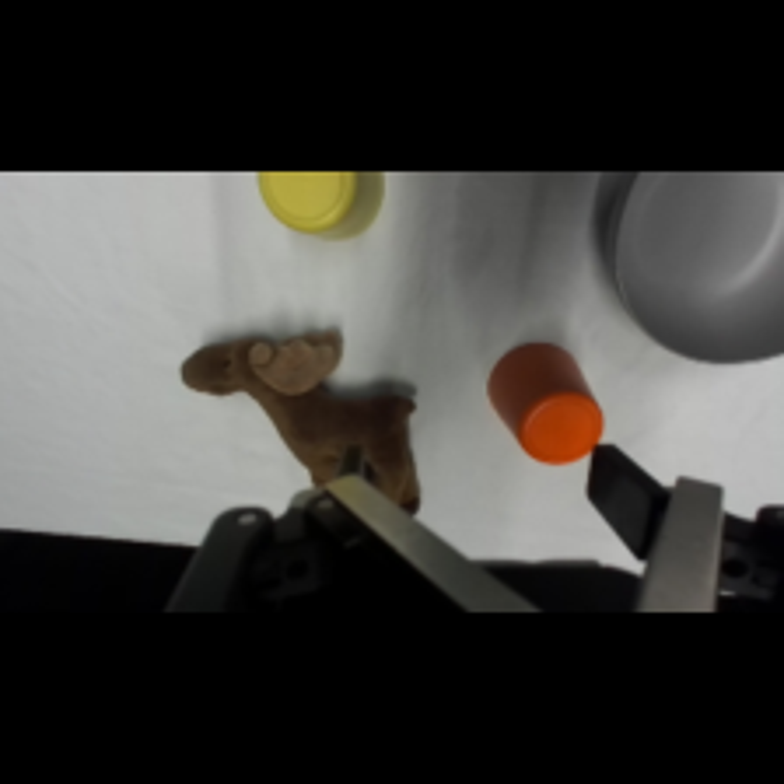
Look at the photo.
> To put a marker next to the brown toy animal on the side nearest the orange cup, should it go on the right or left of the brown toy animal in the photo?
right
> Which way, left or right, should the view swing so the shot moves off the orange cup and onto the brown toy animal?
left
